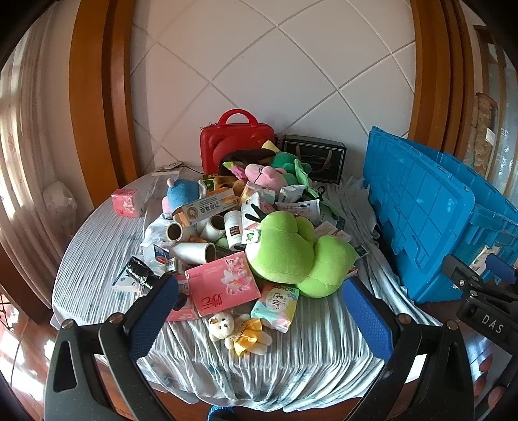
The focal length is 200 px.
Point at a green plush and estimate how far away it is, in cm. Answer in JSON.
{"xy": [287, 255], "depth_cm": 31.8}
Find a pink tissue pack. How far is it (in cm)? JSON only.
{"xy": [222, 284], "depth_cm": 32.6}
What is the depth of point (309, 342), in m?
0.310
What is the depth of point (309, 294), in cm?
35.0
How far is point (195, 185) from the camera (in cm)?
43.9
